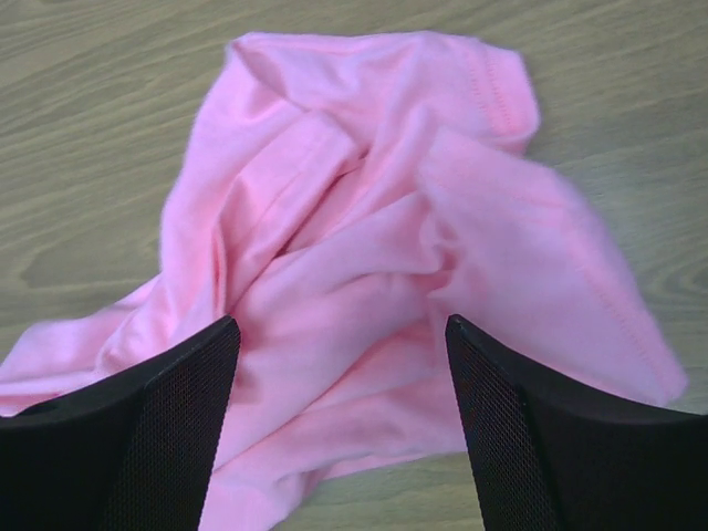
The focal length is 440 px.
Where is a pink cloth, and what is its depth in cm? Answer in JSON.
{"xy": [355, 204], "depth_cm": 19.8}
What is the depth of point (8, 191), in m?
0.286
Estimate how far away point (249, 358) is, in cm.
19.7
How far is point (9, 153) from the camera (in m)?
0.285
